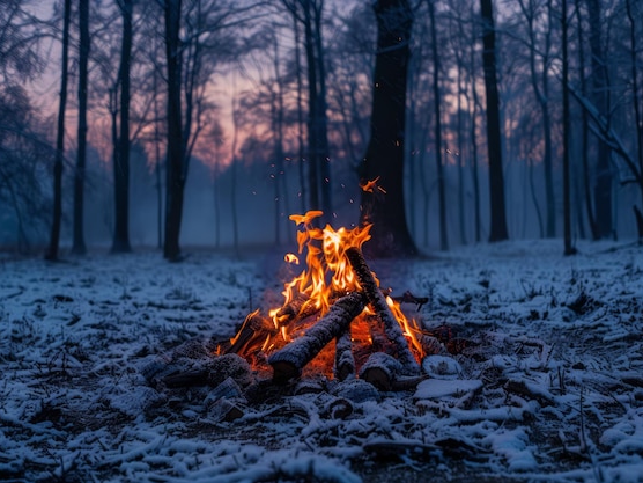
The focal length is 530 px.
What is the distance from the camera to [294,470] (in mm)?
2766

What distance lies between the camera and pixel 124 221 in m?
22.0

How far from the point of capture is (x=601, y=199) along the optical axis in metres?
23.3

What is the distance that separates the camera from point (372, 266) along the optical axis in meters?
12.6

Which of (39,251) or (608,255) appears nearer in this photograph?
(608,255)

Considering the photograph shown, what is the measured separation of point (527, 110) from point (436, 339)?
99.3 feet

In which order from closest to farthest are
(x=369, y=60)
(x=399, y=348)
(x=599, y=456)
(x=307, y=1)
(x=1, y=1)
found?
(x=599, y=456), (x=399, y=348), (x=1, y=1), (x=307, y=1), (x=369, y=60)

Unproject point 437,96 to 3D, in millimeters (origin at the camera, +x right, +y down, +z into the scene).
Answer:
(4686, -5833, 21621)

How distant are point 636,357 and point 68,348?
5.85 meters

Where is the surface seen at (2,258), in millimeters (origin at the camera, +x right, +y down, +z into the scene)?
(-9132, 497, 15167)

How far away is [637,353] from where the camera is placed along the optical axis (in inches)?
196

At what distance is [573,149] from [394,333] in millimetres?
29478

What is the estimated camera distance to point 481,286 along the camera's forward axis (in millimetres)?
9254

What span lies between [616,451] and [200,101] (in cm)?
2733

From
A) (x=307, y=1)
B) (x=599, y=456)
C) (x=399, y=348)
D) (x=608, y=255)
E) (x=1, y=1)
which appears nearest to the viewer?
(x=599, y=456)

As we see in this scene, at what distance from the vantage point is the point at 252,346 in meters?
5.53

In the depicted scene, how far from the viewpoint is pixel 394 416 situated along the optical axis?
3486 millimetres

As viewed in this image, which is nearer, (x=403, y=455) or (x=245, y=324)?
(x=403, y=455)

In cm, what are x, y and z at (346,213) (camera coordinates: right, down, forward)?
(152, -170, 3275)

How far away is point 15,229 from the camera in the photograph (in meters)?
50.1

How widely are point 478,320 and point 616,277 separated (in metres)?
3.14

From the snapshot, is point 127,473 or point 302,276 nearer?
point 127,473

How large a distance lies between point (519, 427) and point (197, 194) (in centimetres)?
6519
